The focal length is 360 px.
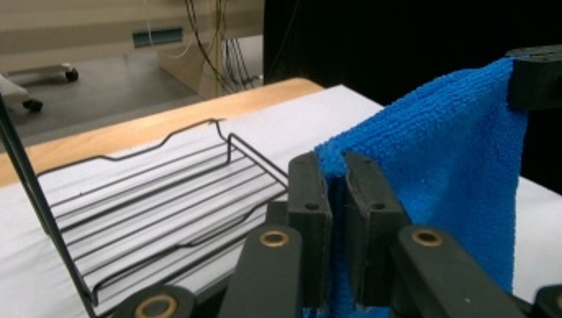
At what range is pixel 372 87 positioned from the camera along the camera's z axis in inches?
56.59

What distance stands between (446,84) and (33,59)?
4.785 feet

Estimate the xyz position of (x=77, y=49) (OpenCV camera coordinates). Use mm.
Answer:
(-736, -395, 1314)

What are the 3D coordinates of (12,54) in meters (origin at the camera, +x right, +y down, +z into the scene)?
(-0.883, -0.342, 1.197)

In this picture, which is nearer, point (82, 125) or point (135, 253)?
point (135, 253)

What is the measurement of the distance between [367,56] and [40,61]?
3.916 ft

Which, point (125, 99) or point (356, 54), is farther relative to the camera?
point (125, 99)

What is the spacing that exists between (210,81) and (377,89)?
2.704 ft

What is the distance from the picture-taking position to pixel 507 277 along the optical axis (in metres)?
0.18

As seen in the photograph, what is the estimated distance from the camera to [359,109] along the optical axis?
604mm

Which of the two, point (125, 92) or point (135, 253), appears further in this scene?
point (125, 92)

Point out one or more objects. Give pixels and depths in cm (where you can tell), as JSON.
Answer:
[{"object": "wire basket", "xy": [151, 204]}, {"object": "blue cloth", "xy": [438, 163], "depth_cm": 14.0}]

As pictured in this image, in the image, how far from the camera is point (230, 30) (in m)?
1.67

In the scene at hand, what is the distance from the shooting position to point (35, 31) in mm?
1207

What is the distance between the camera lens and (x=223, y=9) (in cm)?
158.5

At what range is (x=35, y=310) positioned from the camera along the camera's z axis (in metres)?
0.27

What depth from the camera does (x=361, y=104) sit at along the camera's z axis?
2.040ft

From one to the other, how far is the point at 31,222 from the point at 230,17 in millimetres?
1481
